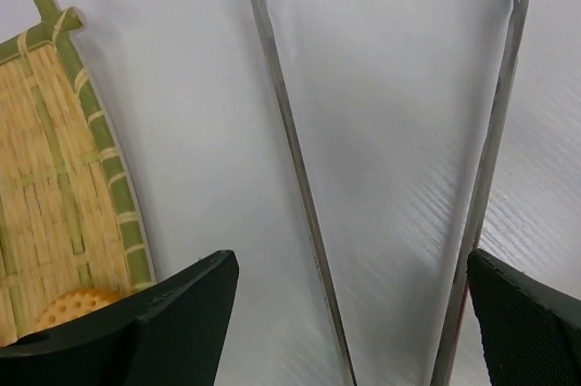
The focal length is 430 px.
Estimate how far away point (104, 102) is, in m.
0.203
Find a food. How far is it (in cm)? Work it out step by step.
Position in the image: (80, 303)
Edge pixels: (38, 318), (109, 290)
Size in pixels = sqrt((109 - 38)^2 + (318 - 290)^2) = 76 px
Real size: about 3.0 cm
Distance from the camera = focal length * real size / size in pixels = 430 * 3.0 / 76 = 17.0 cm
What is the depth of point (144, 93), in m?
0.203
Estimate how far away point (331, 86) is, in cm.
19.9
